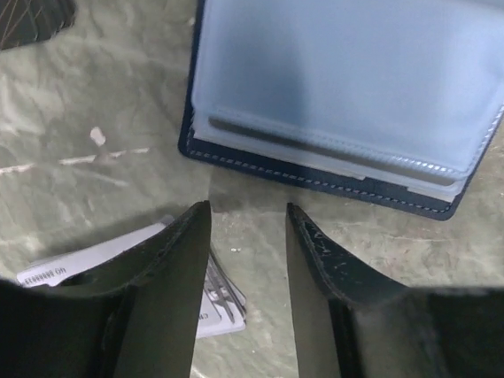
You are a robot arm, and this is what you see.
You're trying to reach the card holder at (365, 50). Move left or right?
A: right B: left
A
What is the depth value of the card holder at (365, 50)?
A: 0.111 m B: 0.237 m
A
